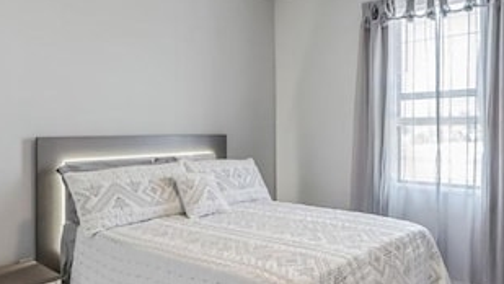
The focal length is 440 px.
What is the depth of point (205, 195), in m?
2.852
